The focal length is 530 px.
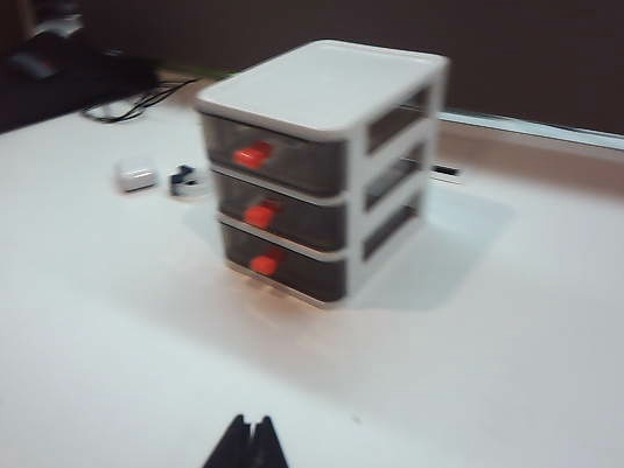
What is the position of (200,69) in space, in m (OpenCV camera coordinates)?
(-0.186, -0.273, 0.879)

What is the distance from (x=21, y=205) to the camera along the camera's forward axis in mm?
582

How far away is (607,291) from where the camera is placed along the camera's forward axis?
0.432 m

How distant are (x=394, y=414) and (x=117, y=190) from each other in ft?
1.354

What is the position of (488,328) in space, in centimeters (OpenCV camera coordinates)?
(13.3, 7.1, 40.3)

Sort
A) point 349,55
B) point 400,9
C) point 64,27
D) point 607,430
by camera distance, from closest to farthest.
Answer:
point 607,430 < point 349,55 < point 400,9 < point 64,27

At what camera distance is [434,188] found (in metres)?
0.577

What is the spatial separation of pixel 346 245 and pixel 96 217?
309 mm

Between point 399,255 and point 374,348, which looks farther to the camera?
point 399,255

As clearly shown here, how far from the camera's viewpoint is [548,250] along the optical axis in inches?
18.85

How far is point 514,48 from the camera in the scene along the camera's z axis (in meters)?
0.607

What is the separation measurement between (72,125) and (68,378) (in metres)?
0.493

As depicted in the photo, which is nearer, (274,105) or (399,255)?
(274,105)

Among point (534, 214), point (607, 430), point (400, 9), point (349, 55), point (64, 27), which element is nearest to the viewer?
point (607, 430)

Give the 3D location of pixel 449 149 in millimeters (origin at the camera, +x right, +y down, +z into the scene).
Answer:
(167, -102, 648)

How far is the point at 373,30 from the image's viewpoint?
0.683m

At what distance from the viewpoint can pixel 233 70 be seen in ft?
2.759

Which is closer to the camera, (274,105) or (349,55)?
(274,105)

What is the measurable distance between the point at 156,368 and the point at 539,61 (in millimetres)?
516

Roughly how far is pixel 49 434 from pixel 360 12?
22.86 inches

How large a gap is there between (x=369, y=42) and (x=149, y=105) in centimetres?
34.8

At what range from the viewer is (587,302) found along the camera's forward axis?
42.1cm

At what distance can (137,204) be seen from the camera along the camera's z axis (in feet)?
1.884
